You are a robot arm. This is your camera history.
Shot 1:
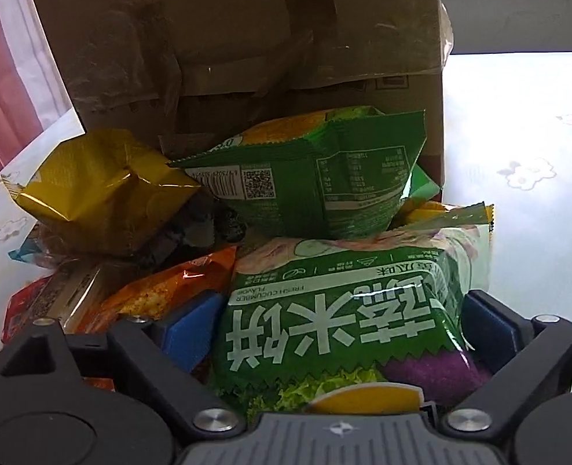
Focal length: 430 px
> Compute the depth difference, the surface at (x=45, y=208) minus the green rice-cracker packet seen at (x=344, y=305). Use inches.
3.3 inches
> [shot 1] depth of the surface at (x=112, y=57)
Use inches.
11.2 inches
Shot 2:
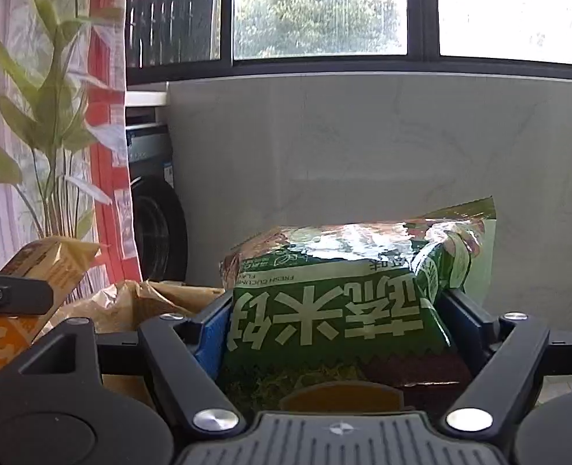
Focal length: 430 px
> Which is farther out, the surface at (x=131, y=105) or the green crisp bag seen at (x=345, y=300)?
the surface at (x=131, y=105)
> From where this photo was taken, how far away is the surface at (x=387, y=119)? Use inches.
54.0 inches
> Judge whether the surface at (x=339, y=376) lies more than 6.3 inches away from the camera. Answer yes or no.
no
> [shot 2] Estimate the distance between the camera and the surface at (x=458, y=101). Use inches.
51.2 inches
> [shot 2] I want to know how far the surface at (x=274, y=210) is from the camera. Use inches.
61.1 inches
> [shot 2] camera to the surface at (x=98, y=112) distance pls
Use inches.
30.0 inches
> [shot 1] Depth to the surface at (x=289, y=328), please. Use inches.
4.8 inches
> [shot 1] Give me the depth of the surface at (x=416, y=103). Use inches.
9.9 inches
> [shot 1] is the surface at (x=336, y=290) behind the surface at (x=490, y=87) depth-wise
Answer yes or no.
no
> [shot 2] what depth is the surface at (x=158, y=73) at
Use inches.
62.9 inches
